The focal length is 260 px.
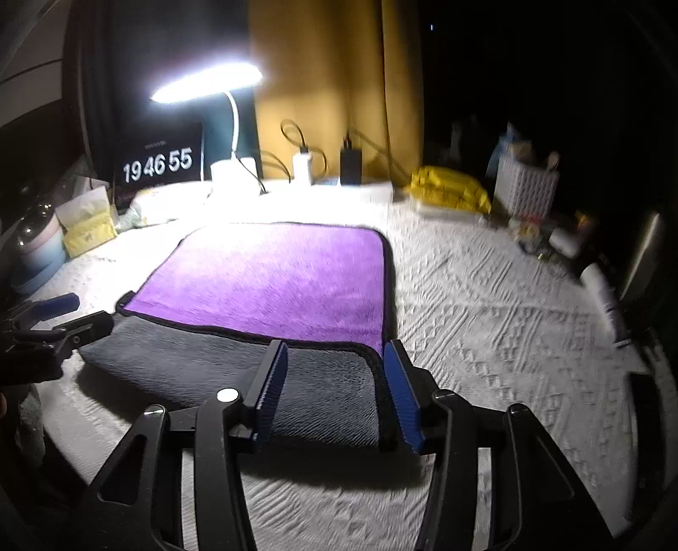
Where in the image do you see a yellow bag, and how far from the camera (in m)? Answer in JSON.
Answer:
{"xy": [448, 190], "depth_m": 0.364}

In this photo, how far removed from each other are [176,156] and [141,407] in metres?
0.522

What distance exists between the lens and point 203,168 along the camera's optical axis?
18.89 inches

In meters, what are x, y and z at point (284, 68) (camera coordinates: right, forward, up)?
(-0.094, 0.366, 0.386)

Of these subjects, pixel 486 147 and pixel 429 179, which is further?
pixel 486 147

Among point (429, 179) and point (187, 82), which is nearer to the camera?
point (187, 82)

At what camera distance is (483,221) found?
1.235 ft

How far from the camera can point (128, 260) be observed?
315mm

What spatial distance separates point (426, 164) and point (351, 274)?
13.18 inches

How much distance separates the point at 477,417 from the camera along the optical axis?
6.7 cm

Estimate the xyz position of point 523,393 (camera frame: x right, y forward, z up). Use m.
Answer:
(0.155, 0.158, -0.096)

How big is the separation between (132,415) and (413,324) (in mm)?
265

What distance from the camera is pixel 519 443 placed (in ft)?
0.155

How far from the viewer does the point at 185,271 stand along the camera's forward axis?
29.0 cm

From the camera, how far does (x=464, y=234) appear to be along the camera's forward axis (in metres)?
0.365

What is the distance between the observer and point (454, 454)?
4.9cm

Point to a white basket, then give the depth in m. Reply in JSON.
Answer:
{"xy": [526, 186], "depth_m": 0.335}

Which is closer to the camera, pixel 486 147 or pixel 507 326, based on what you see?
pixel 507 326

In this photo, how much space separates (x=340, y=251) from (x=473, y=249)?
188mm
